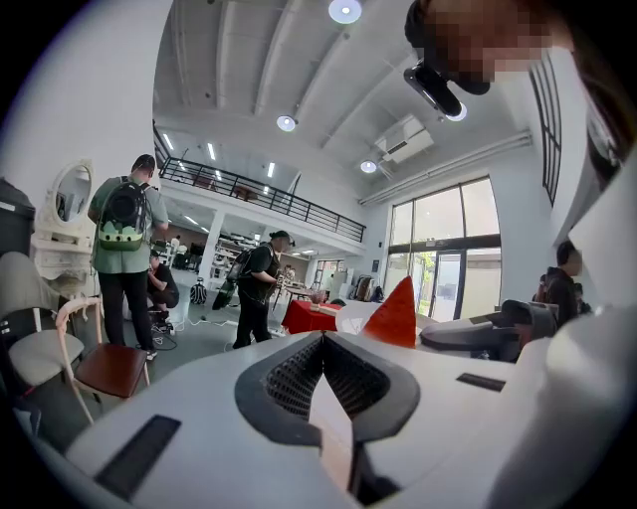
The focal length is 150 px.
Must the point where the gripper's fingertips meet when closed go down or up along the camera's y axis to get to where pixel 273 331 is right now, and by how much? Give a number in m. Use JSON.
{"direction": "down", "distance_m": 1.214}

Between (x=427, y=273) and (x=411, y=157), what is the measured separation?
406.2cm

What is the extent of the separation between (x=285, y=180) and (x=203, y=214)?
13.312ft

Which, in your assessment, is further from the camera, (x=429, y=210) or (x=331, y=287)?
(x=331, y=287)

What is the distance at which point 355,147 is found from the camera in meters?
4.962

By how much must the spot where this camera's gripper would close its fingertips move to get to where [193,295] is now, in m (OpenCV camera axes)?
(-2.512, 0.699, 2.303)

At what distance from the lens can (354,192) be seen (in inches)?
243.65

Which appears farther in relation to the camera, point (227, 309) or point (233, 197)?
point (233, 197)

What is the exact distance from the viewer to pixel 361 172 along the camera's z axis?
20.021 feet

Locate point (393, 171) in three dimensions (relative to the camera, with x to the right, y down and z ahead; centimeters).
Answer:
(282.3, -335.5, 506.0)

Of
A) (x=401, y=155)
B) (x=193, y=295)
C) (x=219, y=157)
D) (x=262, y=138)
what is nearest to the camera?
(x=193, y=295)

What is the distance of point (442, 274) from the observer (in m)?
3.486

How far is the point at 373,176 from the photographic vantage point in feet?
20.062

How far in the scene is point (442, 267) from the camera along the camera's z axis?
3535 mm

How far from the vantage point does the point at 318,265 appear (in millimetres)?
9059

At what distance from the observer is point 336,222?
19.207 ft

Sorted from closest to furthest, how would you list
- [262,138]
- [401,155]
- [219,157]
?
[401,155]
[262,138]
[219,157]

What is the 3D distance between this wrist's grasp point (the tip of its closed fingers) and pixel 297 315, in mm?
1626

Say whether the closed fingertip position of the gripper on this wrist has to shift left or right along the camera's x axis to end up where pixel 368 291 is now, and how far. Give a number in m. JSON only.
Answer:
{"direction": "right", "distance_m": 1.582}

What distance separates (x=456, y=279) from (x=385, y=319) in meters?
4.562

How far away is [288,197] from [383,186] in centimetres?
388.6

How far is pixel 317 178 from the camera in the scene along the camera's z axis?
5704 millimetres

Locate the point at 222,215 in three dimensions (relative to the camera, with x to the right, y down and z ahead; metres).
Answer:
(-2.885, -1.251, 3.894)

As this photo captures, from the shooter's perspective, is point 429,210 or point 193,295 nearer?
point 193,295

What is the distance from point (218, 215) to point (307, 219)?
9.615 feet

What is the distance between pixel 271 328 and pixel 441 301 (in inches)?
164.57

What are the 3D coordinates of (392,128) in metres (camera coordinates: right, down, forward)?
(1.969, -3.549, 3.158)
